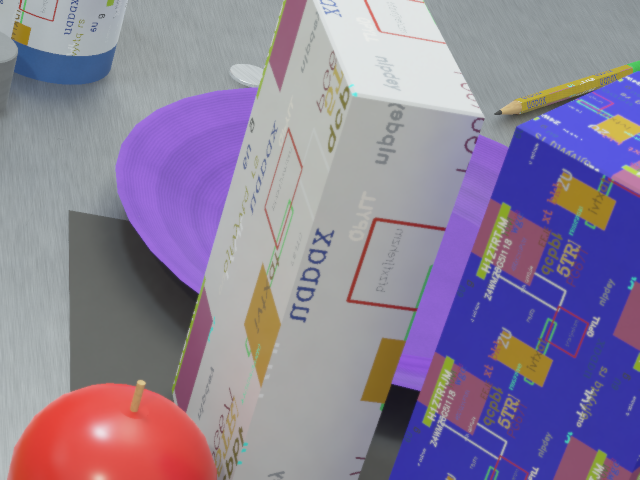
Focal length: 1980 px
Going straight from the coin located at x=246, y=74 to the pencil located at x=568, y=90 covers 18.6 cm.
Point x=222, y=239 and point x=20, y=421 are 9.4 cm apart.
Weighing the pencil located at x=568, y=90 against point x=20, y=421 for camera distance, the nearer is point x=20, y=421.
